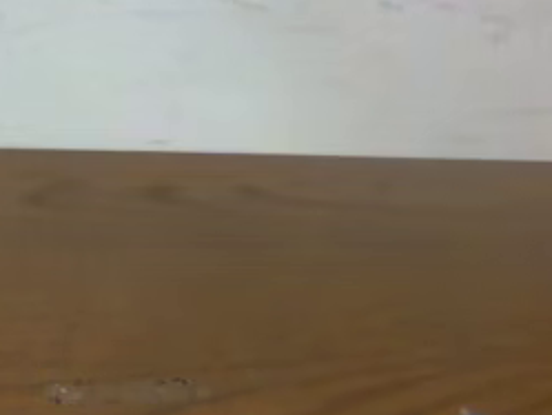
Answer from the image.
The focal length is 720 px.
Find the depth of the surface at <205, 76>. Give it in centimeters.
60.5 cm

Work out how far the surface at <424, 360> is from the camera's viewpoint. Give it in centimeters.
41.7 cm

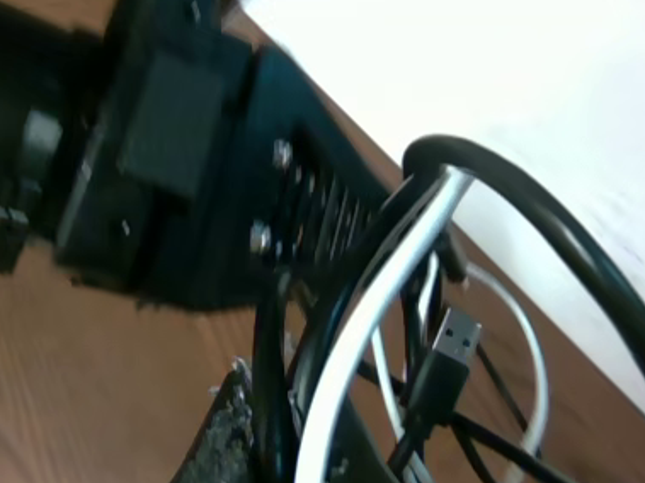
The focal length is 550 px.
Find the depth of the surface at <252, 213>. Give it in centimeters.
12.7 cm

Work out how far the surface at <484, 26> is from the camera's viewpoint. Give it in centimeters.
56.2 cm

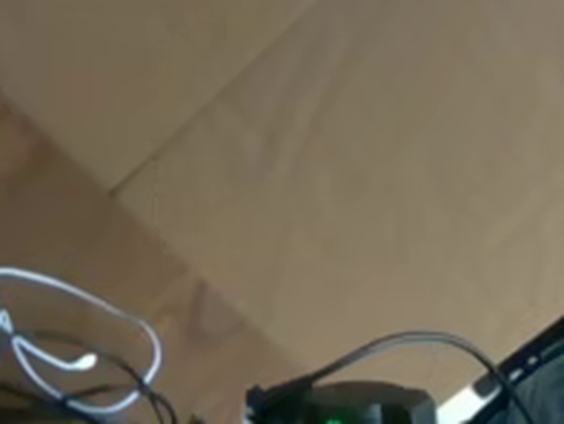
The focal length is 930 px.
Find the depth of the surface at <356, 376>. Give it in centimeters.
104.4 cm

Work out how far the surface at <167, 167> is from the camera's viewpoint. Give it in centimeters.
98.9 cm

